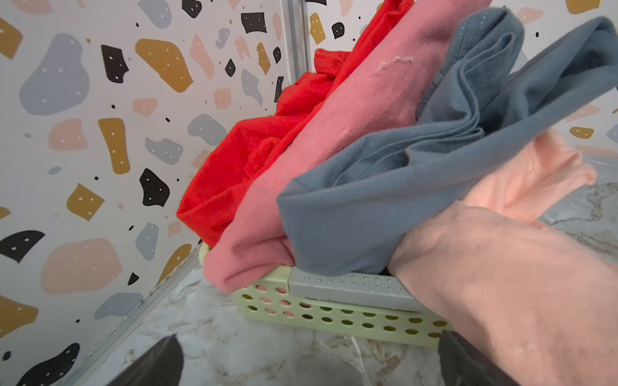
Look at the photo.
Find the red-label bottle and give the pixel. I'd need a view that shows the red-label bottle, and this one doesn't.
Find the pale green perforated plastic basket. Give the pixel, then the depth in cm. (346, 317), 17.6 cm
